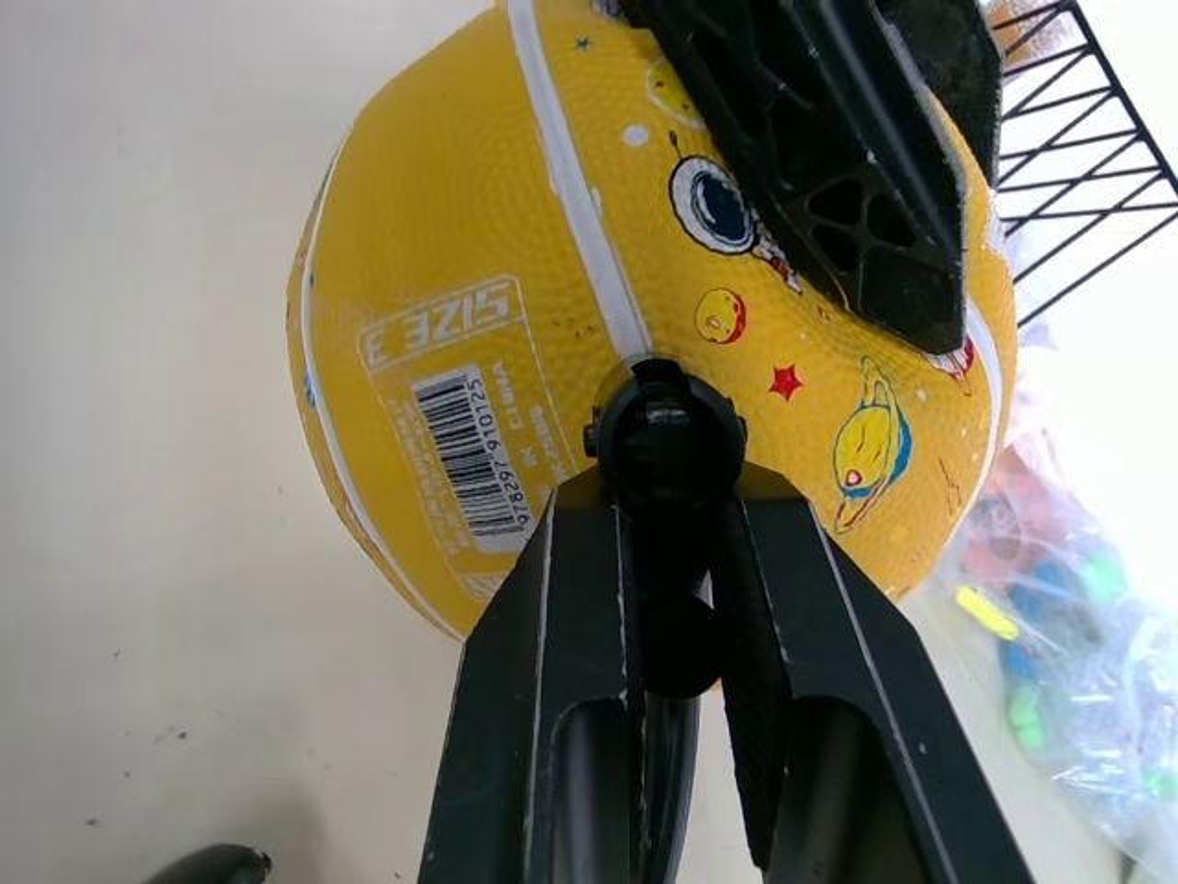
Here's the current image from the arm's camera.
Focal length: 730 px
depth at the barcode label (m): 0.11
the barcode label actual length (m): 0.03
